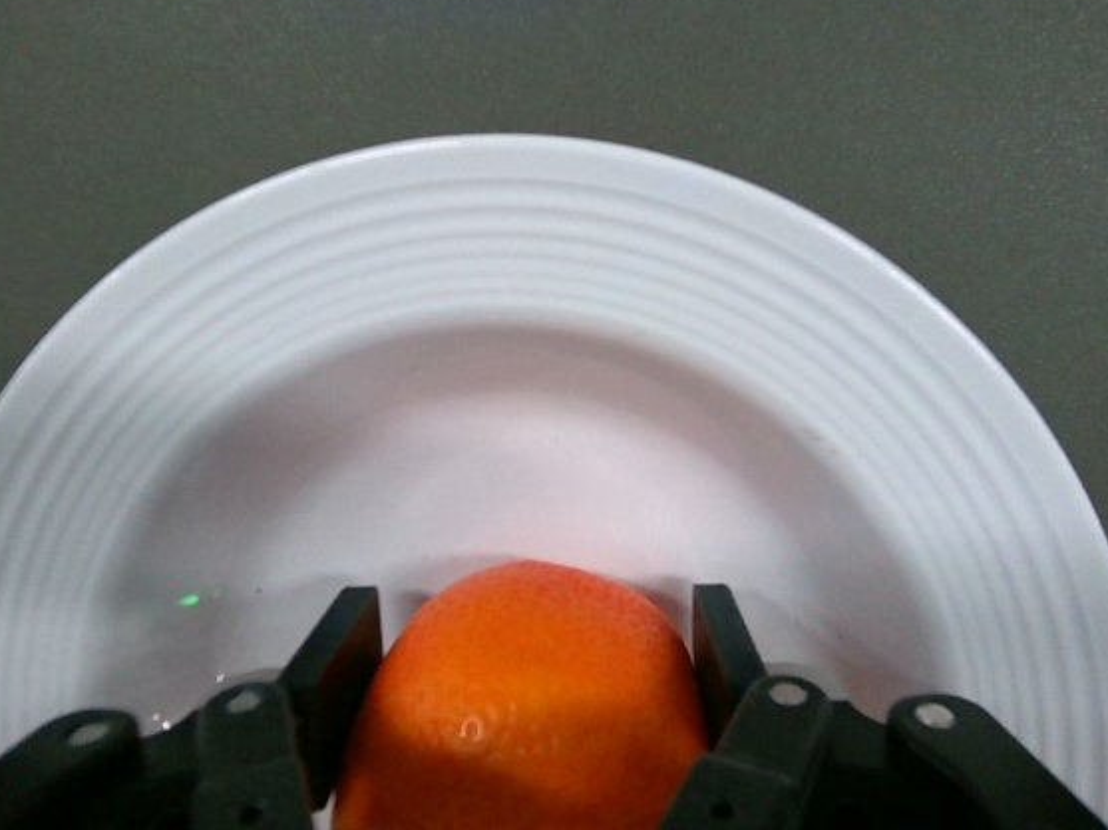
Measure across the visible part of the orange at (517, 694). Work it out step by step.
Real size ~ 5.6 cm
Opposite edges: (369, 694), (699, 694)
Size in the image = 699 - 369 = 330 px
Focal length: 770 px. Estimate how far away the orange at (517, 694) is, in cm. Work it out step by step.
Depth = focal length * real size / size in the image = 770 * 5.6 / 330 = 13.1 cm
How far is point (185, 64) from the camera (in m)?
0.17
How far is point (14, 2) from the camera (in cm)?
16.8
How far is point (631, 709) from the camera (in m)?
0.12
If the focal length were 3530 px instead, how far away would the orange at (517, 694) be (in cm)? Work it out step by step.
Depth = focal length * real size / size in the image = 3530 * 5.6 / 330 = 59.9 cm
